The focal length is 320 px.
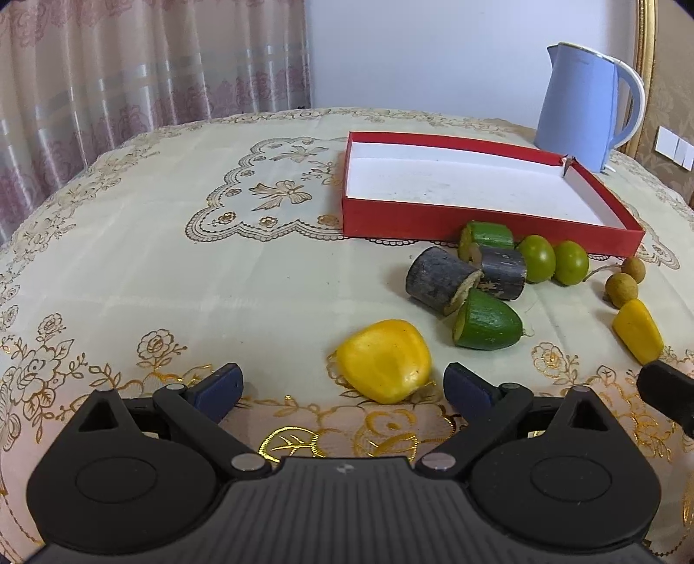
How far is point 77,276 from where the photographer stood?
0.229 metres

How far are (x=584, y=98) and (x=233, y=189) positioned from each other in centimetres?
57.7

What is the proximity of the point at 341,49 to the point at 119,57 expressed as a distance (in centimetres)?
86.9

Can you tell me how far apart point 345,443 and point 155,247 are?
23.8cm

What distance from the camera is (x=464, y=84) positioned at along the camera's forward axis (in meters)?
1.023

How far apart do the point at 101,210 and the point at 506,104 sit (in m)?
1.339

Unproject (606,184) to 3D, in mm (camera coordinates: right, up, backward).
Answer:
(451, 179, -401)

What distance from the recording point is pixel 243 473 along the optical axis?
0.056 meters

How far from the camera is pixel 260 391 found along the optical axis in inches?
6.14

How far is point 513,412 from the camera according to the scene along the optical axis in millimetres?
78

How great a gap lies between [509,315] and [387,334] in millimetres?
71

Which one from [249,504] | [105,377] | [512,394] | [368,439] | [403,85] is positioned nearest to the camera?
[249,504]

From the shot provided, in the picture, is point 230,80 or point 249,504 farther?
point 230,80

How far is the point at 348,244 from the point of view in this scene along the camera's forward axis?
0.251 metres

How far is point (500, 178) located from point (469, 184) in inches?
2.31

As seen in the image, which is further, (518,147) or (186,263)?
(518,147)

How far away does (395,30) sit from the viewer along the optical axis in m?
0.951

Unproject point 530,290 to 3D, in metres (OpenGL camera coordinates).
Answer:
(0.138, -0.002, -0.212)

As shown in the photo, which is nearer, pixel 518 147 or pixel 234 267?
pixel 234 267

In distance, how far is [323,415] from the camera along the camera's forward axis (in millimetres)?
138

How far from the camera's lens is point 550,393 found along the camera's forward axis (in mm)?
147

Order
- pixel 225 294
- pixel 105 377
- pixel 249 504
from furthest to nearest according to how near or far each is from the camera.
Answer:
1. pixel 225 294
2. pixel 105 377
3. pixel 249 504

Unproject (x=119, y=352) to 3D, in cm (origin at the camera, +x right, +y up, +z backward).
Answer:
(-14.4, -4.1, -16.9)
